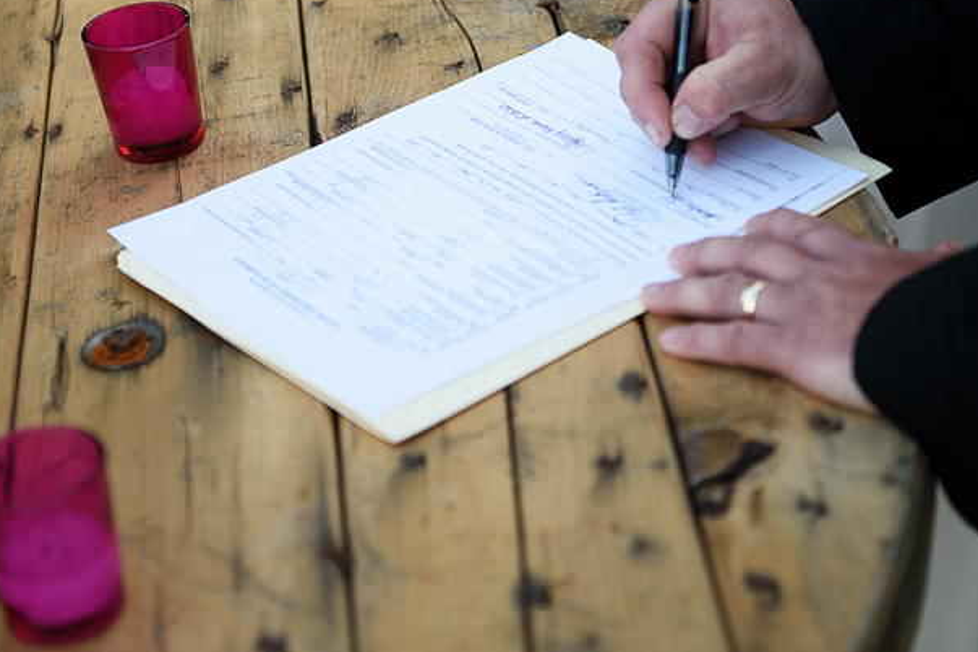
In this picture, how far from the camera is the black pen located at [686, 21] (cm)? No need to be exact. 71
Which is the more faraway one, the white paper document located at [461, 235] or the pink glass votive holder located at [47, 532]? white paper document
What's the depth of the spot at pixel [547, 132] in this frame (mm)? 734
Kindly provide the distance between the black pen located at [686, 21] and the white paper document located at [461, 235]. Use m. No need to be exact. 0.14
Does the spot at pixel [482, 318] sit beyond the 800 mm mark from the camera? no
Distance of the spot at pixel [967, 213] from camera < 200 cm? yes
